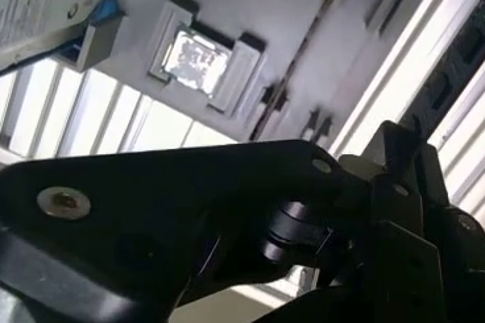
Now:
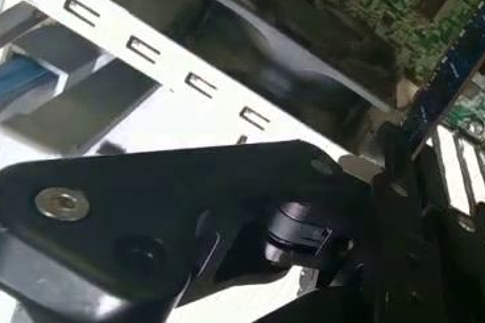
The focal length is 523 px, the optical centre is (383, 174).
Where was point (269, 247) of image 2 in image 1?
on the gripper
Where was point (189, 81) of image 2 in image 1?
out of view
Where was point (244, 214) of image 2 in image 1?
on the gripper
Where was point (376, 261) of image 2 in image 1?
on the gripper
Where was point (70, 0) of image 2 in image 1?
out of view
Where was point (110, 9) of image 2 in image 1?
out of view
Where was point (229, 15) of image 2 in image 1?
out of view
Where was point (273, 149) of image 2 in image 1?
on the gripper
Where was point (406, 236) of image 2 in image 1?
on the gripper
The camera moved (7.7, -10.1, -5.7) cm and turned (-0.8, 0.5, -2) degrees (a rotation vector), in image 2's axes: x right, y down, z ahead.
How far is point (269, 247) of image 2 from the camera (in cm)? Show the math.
Same point in image 1: it moves with the camera, so can't triangulate
Estimated depth ≈ 10.3 cm
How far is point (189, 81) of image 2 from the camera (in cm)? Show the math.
Same point in image 1: out of view, so can't triangulate
Estimated depth ≈ 18.5 cm
